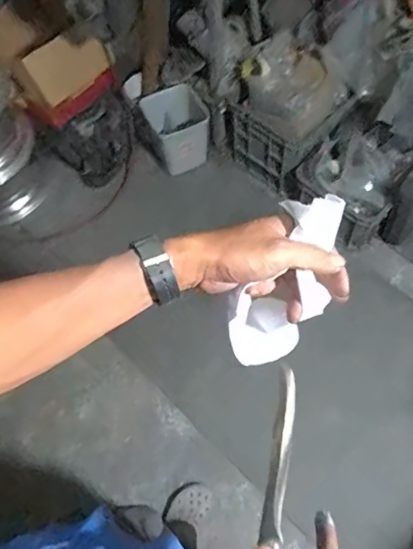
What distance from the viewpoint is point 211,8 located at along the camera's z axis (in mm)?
1499

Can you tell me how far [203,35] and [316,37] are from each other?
1.220ft

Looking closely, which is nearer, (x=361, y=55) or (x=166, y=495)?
(x=166, y=495)

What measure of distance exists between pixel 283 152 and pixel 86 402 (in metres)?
1.051

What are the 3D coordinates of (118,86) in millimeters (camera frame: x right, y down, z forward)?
(-297, -647, 1642)

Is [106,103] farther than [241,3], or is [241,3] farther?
[106,103]

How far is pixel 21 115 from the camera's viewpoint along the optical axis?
1.487m

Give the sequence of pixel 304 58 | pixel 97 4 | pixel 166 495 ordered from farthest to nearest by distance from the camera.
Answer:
pixel 304 58, pixel 97 4, pixel 166 495

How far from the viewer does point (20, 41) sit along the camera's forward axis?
1.564m

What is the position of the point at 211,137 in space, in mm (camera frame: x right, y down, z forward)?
(27, -489, 1654)

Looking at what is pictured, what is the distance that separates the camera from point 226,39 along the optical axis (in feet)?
5.066

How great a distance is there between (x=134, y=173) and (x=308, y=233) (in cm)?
146.8

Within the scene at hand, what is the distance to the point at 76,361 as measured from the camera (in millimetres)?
1377

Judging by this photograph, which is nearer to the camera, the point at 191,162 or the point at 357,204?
the point at 357,204

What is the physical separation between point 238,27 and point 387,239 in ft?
2.839

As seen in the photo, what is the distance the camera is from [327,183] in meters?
1.482

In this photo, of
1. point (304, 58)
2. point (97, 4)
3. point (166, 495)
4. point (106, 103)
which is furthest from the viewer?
point (106, 103)

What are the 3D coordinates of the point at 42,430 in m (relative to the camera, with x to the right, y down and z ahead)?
(-0.489, 0.475, 1.321)

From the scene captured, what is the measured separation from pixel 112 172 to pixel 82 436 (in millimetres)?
971

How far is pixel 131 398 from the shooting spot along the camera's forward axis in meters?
1.356

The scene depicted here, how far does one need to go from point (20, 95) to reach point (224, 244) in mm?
1519

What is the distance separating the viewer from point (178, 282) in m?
0.384

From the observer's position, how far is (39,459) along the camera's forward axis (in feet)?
4.221
